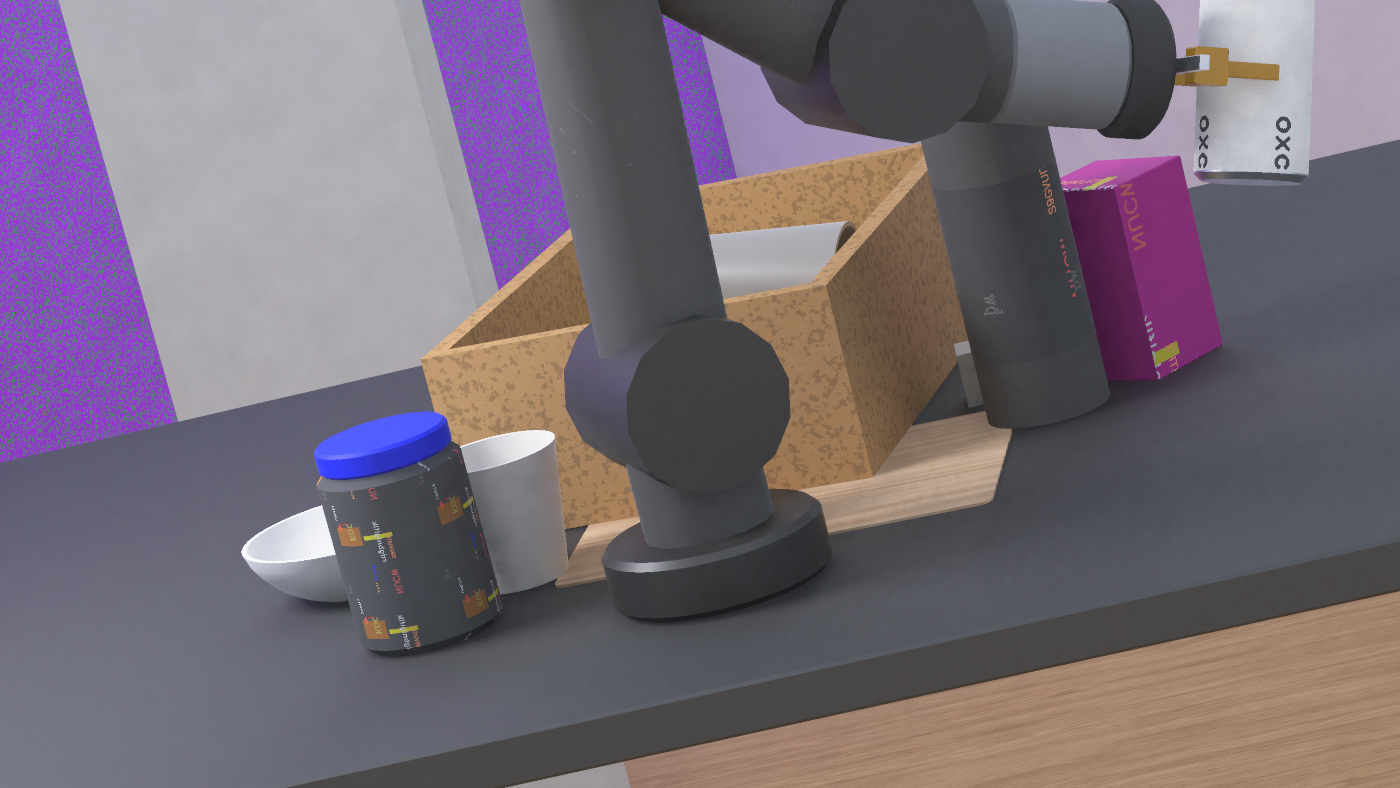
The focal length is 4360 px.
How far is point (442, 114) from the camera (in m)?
4.344
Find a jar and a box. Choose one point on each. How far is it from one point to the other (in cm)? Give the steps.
Jar: at (407, 534), depth ≈ 244.6 cm
Box: at (1141, 265), depth ≈ 264.0 cm
Gap in the image plane ≈ 45.9 cm
Depth gap = 264.0 − 244.6 = 19.4 cm
Distance = √(gap in the image plane² + depth gap²) = √(45.9² + 19.4²) = 49.8 cm
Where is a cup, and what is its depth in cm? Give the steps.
Pixel: (519, 506)
Opposite edges: (480, 520), (561, 499)
Span in the image = √((561 − 480)² + (520 − 499)²) = 84 px
Actual span ≈ 5.0 cm
Depth = focal length × actual span ÷ span in the image = 4360 × 5.0 ÷ 84 = 259.5 cm
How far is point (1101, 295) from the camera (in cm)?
265.9
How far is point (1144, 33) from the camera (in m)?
2.459
